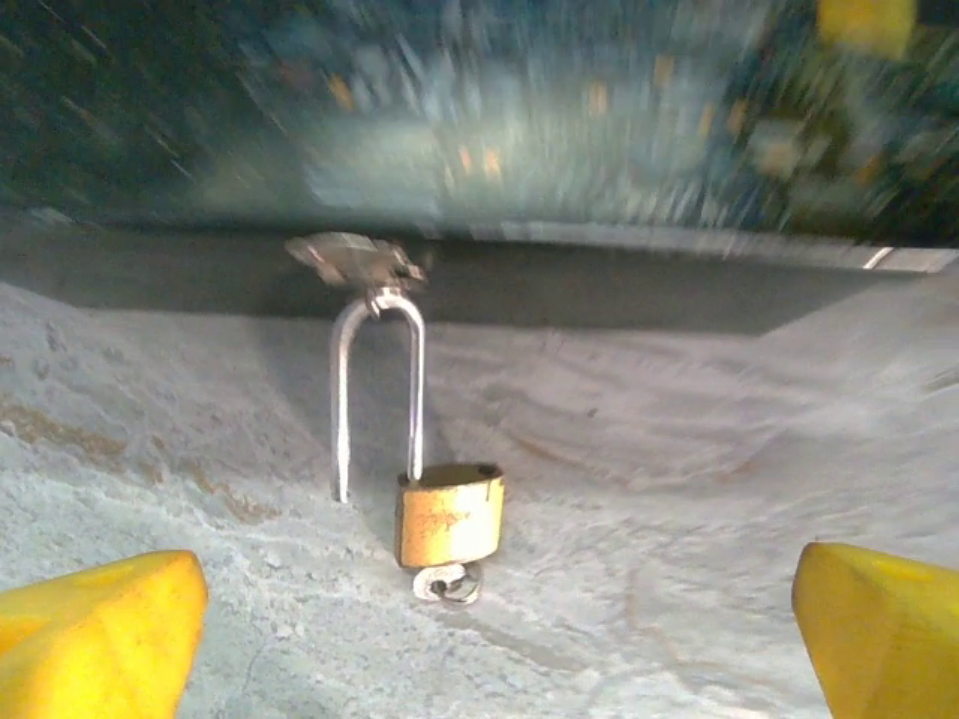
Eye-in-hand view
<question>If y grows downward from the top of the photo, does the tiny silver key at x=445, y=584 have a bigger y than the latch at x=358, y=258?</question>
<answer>yes</answer>
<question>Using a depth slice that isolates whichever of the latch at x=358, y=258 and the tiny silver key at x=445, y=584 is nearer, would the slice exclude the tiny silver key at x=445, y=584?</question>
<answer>yes</answer>
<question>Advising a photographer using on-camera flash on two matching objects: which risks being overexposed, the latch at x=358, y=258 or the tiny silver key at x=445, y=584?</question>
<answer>the latch</answer>
